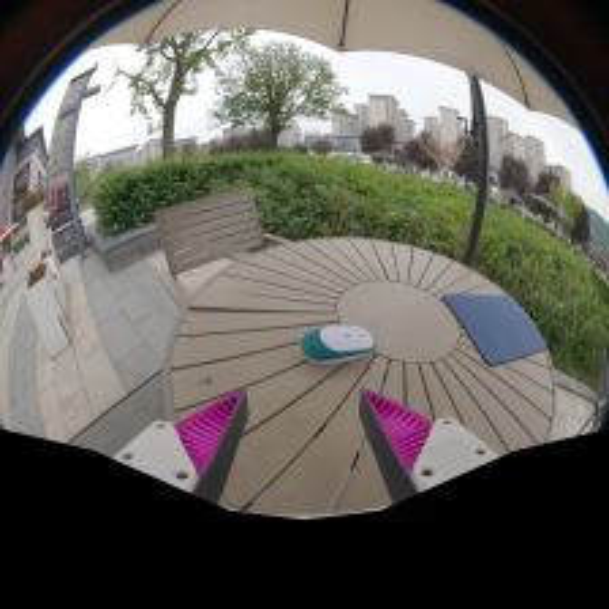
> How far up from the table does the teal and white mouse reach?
29 mm
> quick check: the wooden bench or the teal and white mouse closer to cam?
the teal and white mouse
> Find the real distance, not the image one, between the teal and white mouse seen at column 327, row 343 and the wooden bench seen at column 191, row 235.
830 mm
